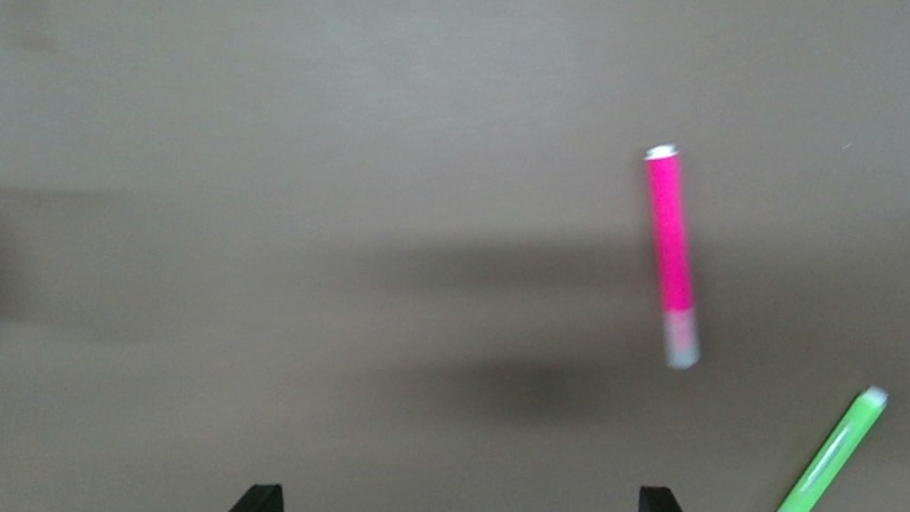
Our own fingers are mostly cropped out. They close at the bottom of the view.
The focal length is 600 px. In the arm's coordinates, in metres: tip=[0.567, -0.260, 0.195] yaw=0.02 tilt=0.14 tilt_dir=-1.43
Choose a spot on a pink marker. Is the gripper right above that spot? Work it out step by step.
Pink marker: at (662, 157)
Where the gripper would land: (477, 298)
Gap right in the picture ≈ 0.108 m
Gap up in the picture ≈ 0.082 m
Picture right, in the arm's axes = (cos(yaw), sin(yaw)) = (cos(0.02), sin(0.02)) = (1.000, 0.020)
Picture up, in the arm's axes = (-sin(yaw), cos(yaw)) = (-0.020, 1.000)
Move = gap right × picture right + gap up × picture up = 0.108 × (1.000, 0.020) + 0.082 × (-0.020, 1.000) = (0.106, 0.084) m
New position = tip + move = (0.567, -0.260) + (0.106, 0.084) = (0.673, -0.176) m
Length of the move = √(0.106² + 0.084²) = 0.135 m
Lined up (within 0.02 m)? 0.135 ≥ 0.02, so no
